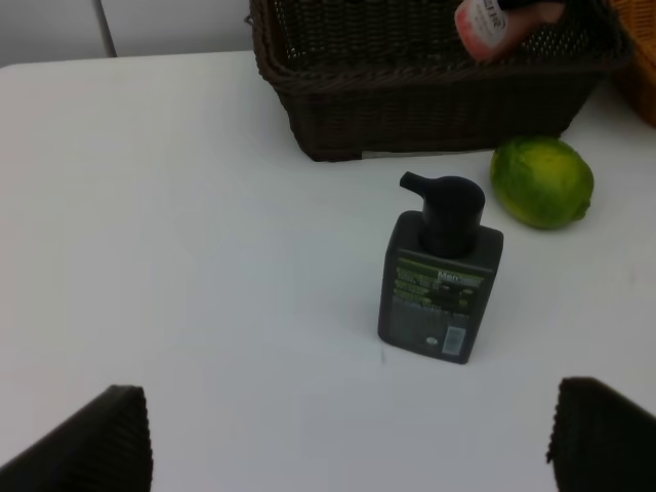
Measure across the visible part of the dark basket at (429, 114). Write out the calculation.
Physical size: about 26.1 cm
Opposite edges: (265, 80), (601, 80)
Size in pixels = 601 - 265 = 336 px
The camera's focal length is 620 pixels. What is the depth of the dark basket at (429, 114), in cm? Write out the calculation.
Depth = focal length * physical size / size in pixels = 620 * 26.1 / 336 = 48.2 cm
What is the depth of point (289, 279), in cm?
45.7
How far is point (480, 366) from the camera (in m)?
0.41
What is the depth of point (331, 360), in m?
0.41
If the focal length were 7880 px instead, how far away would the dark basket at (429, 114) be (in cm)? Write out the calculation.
Depth = focal length * physical size / size in pixels = 7880 * 26.1 / 336 = 612.1 cm
